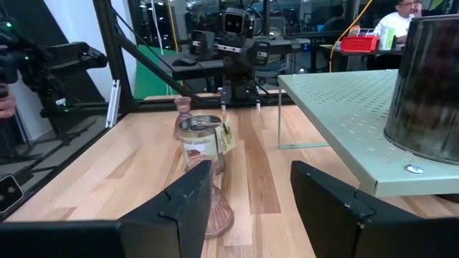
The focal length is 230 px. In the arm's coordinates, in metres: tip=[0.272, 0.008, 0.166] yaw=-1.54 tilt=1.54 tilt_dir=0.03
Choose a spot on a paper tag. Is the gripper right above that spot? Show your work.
Paper tag: at (224, 131)
Spot straight below the gripper: below the image
Offset right in the image: about -0.028 m
Offset up in the image: about 0.272 m
Image right, in the arm's axes = (cos(yaw), sin(yaw)) = (cos(-1.54), sin(-1.54)) = (0.031, -1.000)
Image up, in the arm's axes = (-sin(yaw), cos(yaw)) = (1.000, 0.031)
Move = offset right * image right + offset up * image up = -0.028 * (0.031, -1.000) + 0.272 * (1.000, 0.031) = (0.271, 0.036) m
New position = tip + move = (0.272, 0.008) + (0.271, 0.036) = (0.543, 0.044) m
Length of the move = sqrt(0.271^2 + 0.036^2) = 0.273 m
Lined up (within 0.02 m)? 0.273 >= 0.02, so no
